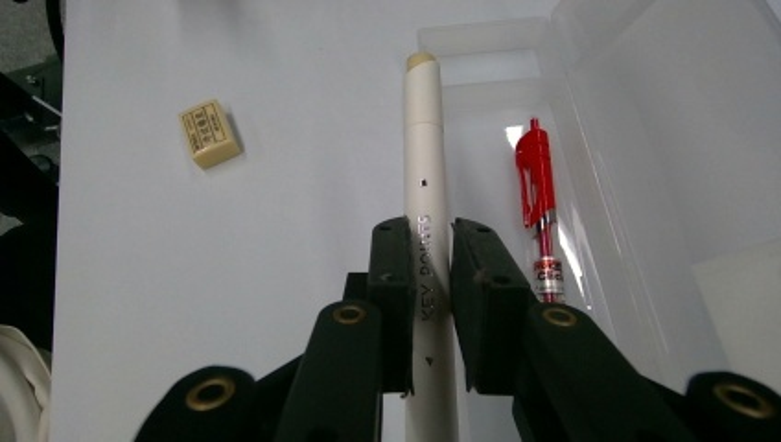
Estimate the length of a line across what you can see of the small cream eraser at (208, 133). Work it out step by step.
Real span ≈ 2.3 cm
Opposite edges: (188, 143), (228, 125)
Apparent span = √((228 − 188)² + (143 − 125)²) = 44 px
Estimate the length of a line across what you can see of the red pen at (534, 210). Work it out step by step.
Real span ≈ 1.3 cm
Opposite edges: (523, 212), (554, 209)
Apparent span = √((554 − 523)² + (212 − 209)²) = 31 px
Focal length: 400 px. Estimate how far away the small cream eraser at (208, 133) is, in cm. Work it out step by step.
Distance = focal length × real span / apparent span = 400 × 2.3 / 44 = 20.9 cm
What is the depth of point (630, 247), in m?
0.18
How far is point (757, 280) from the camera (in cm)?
11.8
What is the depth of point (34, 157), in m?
1.01
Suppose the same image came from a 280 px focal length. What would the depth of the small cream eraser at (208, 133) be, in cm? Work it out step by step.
Distance = focal length × real span / apparent span = 280 × 2.3 / 44 = 14.6 cm
